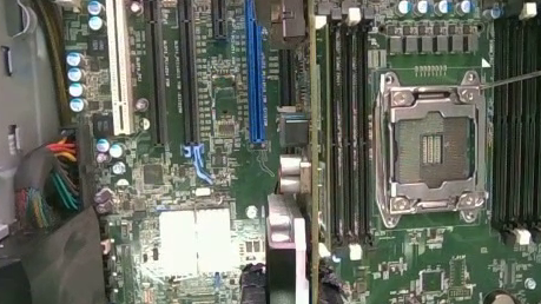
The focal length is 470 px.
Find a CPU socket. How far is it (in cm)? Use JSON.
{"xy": [428, 133], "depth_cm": 30.5}
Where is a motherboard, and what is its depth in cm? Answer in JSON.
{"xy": [185, 100], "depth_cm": 28.8}
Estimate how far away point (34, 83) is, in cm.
25.6
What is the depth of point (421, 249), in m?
0.316
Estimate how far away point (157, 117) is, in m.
0.289
